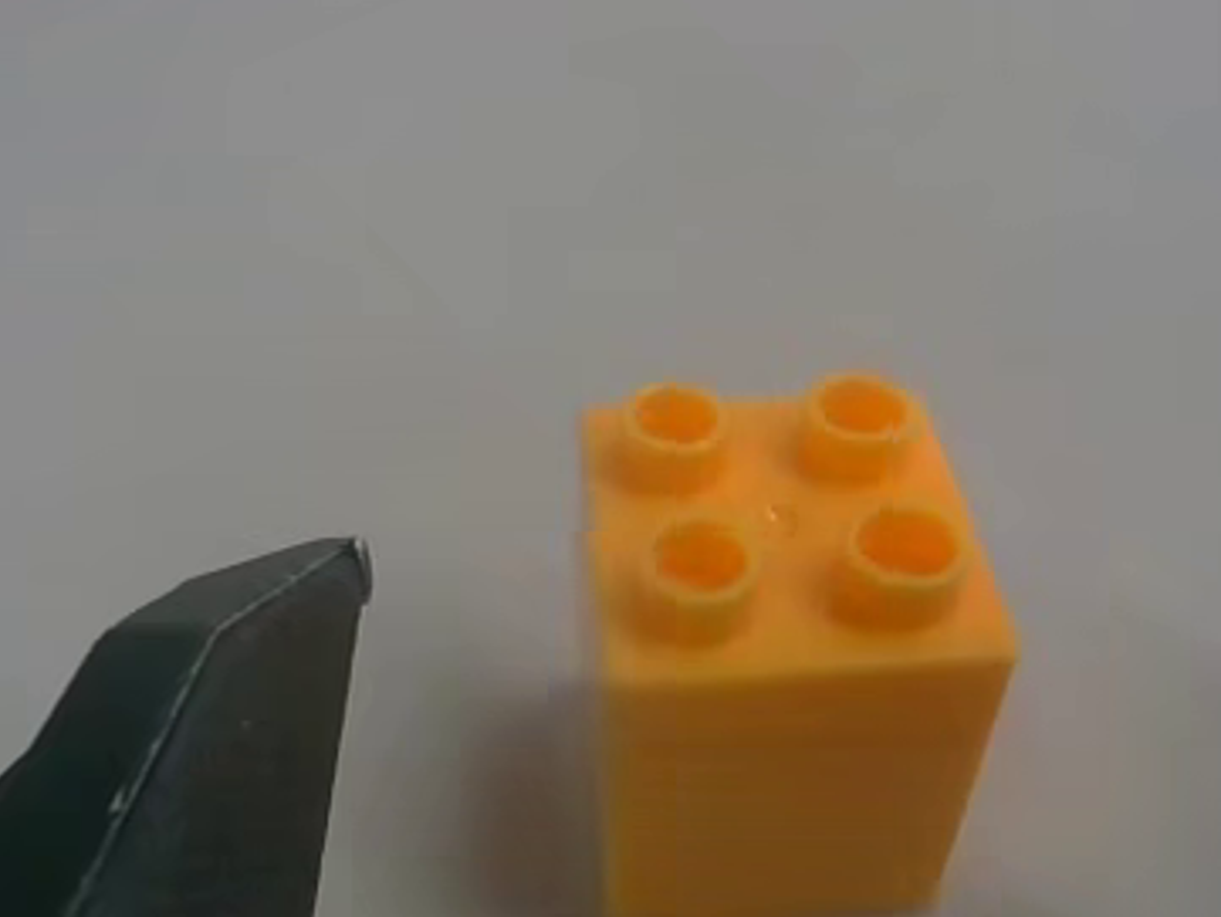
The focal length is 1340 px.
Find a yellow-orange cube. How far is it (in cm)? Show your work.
Location: (782, 647)
Edges: (597, 659), (1016, 643)
Apparent span = sqrt((1016 - 597)^2 + (659 - 643)^2) = 419 px
Real span ≈ 3.1 cm
Distance = focal length * real span / apparent span = 1340 * 3.1 / 419 = 9.9 cm
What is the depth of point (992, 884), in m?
0.124
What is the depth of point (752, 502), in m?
0.108
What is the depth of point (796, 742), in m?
0.102
